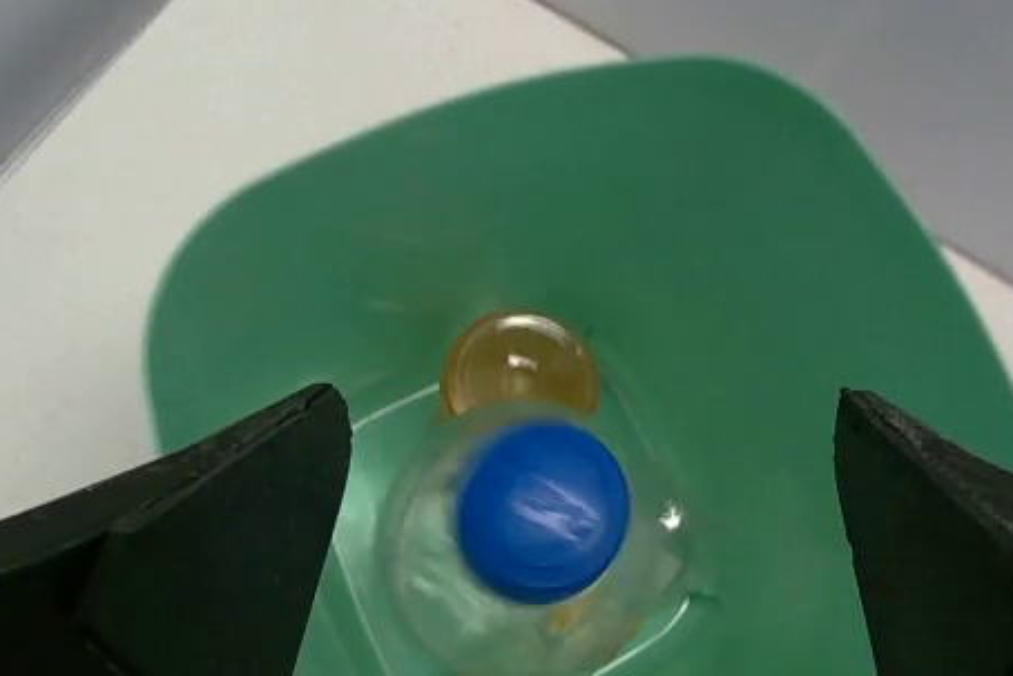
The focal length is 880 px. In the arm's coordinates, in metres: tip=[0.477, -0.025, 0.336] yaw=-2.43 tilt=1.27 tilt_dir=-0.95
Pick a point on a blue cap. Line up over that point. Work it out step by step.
Blue cap: at (543, 503)
Spot straight below the gripper: (471, 520)
Gap right in the image ≈ 0.021 m
Gap up in the image ≈ 0.006 m
Image right, in the arm's axes = (cos(yaw), sin(yaw)) = (cos(-2.43), sin(-2.43)) = (-0.757, -0.653)
Image up, in the arm's axes = (-sin(yaw), cos(yaw)) = (0.653, -0.757)
Move = gap right × image right + gap up × image up = 0.021 × (-0.757, -0.653) + 0.006 × (0.653, -0.757) = (-0.012, -0.018) m
Goal = tip + move = (0.477, -0.025) + (-0.012, -0.018) = (0.465, -0.043) m
Distance to move = √((-0.012)² + (-0.018)²) = 0.022 m
Lined up already (within 0.02 m)? 0.022 ≥ 0.02, so no
